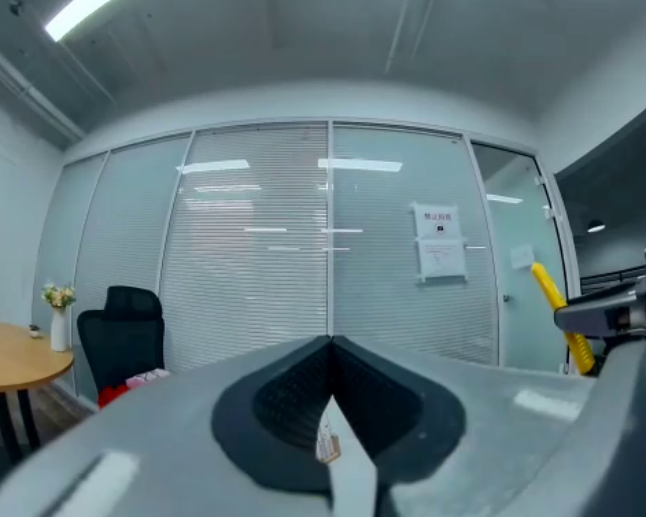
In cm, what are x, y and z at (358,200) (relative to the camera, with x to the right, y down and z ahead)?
(21.4, -34.4, 119.7)

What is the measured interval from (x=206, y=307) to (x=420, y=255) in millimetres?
1274

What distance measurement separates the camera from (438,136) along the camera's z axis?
128.0 cm

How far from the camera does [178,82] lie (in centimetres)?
142.1

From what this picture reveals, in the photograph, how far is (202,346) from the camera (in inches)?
42.34

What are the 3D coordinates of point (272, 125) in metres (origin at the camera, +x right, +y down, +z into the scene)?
(-0.375, -0.954, 1.294)

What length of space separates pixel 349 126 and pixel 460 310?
1.42 m

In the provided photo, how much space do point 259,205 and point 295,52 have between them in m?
1.67

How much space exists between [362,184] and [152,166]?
1.61 meters

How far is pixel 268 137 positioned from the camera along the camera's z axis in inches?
50.44

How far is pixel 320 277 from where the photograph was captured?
3.709 ft

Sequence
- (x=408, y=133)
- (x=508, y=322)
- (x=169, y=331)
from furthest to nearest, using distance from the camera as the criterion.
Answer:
(x=508, y=322), (x=408, y=133), (x=169, y=331)

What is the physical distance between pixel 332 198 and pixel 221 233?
70.5cm

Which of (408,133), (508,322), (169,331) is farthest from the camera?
(508,322)

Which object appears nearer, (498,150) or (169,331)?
(169,331)

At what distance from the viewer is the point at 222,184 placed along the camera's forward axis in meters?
1.23

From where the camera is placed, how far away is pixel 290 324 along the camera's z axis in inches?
43.06

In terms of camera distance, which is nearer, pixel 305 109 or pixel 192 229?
pixel 192 229

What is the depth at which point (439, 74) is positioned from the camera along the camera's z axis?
1367 mm

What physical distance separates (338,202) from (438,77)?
66.72 inches

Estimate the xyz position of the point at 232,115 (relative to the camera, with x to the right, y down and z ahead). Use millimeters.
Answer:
(-719, -1097, 1321)

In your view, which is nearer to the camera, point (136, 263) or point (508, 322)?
point (136, 263)

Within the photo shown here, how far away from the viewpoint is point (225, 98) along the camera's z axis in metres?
1.36
